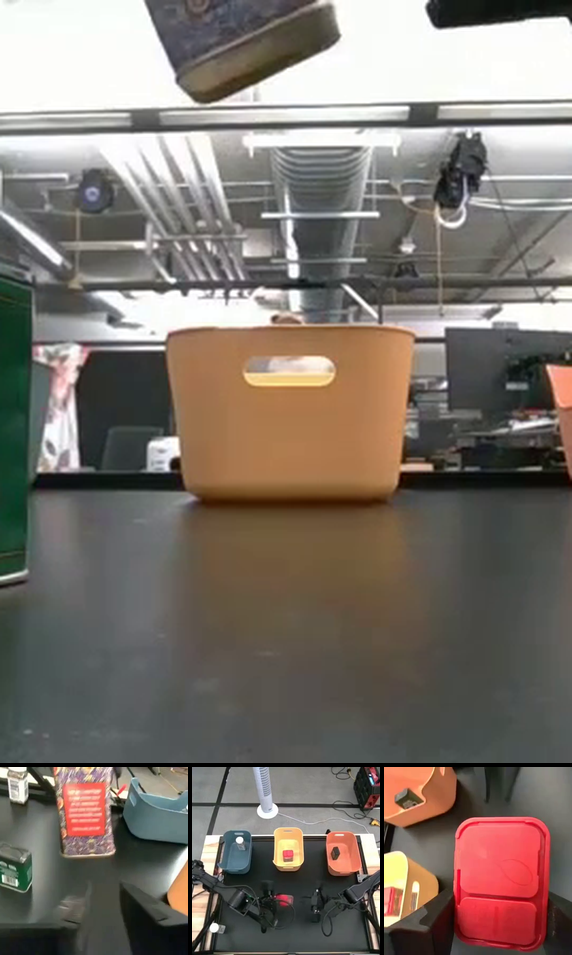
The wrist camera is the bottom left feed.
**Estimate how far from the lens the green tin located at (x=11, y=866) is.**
Around 26.5 cm

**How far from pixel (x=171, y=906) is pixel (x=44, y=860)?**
Around 29.0 cm

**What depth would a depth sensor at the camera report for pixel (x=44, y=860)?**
Around 37.1 cm

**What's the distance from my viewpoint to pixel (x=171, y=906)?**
Around 36.2 cm

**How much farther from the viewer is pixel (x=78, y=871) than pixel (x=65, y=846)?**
Around 24.2 cm

